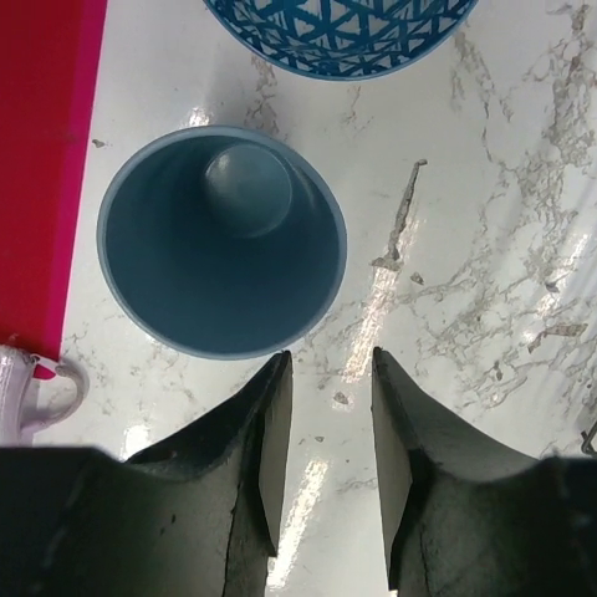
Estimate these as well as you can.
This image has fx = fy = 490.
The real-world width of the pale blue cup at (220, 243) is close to 3.0 inches.
